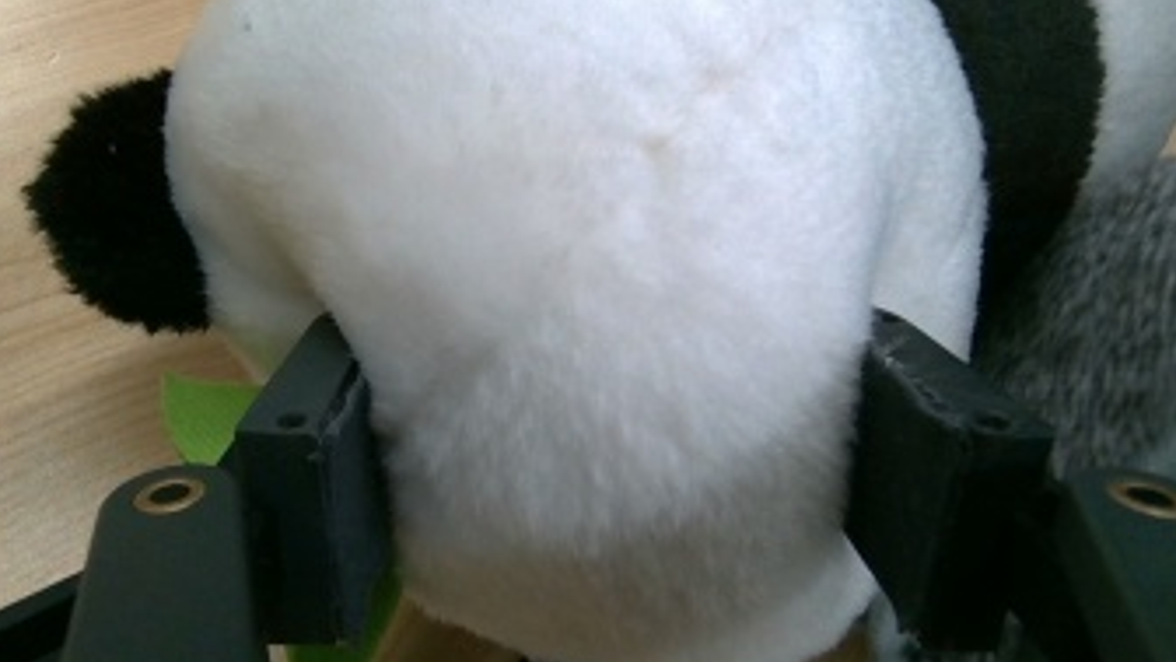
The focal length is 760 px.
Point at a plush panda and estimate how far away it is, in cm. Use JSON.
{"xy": [589, 152], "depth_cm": 7.4}
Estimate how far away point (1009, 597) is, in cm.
6.9
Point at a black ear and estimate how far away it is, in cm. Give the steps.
Position in the image: (110, 225)
Opposite edges: (91, 97), (129, 322)
Size in the image = sqrt((129 - 91)^2 + (322 - 97)^2) = 228 px
True size ≈ 3.5 cm
Depth = focal length * true size / size in the image = 760 * 3.5 / 228 = 11.7 cm
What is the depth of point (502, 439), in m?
0.079
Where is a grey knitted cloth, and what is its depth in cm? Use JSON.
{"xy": [1125, 404], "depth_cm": 11.7}
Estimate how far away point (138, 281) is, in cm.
12.1
